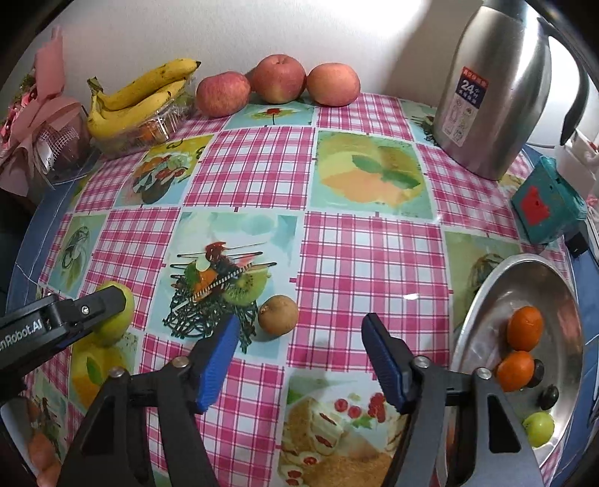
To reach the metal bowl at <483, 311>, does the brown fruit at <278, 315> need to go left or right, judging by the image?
Right
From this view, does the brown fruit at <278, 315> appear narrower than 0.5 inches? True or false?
False
